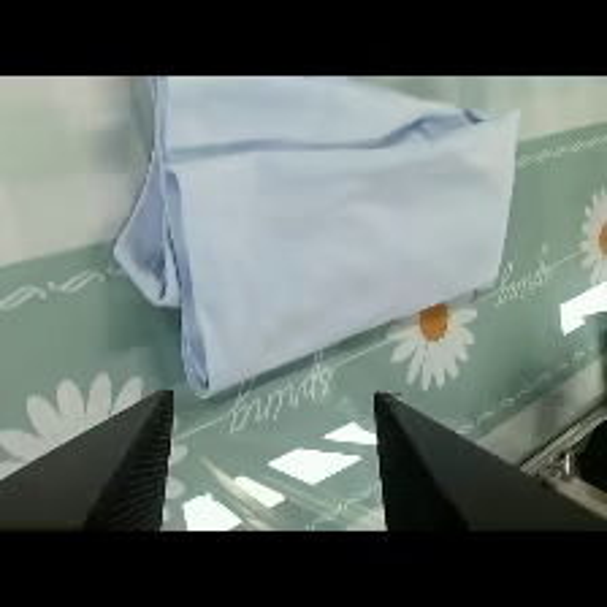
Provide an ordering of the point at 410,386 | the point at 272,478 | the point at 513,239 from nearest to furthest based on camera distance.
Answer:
the point at 272,478 → the point at 410,386 → the point at 513,239

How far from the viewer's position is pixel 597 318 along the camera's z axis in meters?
0.730

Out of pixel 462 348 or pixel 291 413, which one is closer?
pixel 291 413

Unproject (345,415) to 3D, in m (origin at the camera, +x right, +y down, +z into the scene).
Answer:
(0.048, 0.078, 0.496)

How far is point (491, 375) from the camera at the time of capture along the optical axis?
611mm

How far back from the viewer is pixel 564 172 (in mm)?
678

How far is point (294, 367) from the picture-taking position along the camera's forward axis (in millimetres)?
465

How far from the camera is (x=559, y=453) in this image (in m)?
0.672

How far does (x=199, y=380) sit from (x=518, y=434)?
15.05 inches

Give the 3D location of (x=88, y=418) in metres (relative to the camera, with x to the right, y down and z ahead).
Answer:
(-0.111, 0.060, 0.372)

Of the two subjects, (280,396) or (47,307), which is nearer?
(47,307)

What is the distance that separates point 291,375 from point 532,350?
30.8cm

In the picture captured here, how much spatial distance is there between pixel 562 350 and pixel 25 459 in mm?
549

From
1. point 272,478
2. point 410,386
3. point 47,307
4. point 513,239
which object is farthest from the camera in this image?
point 513,239

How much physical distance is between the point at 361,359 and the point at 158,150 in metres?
0.220

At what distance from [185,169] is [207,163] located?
0.017 meters

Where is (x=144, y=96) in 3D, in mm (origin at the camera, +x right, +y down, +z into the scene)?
(-83, -131, 390)

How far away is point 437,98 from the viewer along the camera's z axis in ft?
1.818

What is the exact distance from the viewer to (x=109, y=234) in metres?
0.378

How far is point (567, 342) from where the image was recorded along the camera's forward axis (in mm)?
693

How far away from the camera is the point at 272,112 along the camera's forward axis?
44.8cm

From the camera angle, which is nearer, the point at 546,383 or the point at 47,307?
the point at 47,307

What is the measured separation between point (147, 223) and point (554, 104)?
476 mm
